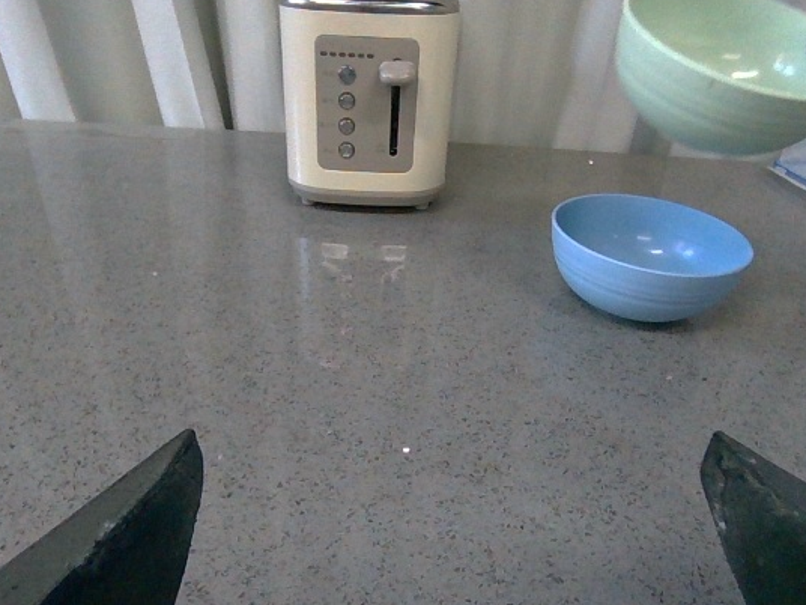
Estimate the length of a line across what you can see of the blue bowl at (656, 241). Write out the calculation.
Physical span ≈ 11.3 cm
Opposite edges: (553, 244), (738, 275)
Span in pixels = √((738 − 553)² + (275 − 244)²) = 188 px
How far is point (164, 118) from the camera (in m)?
0.795
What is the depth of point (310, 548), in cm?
25.3
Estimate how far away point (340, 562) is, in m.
0.248
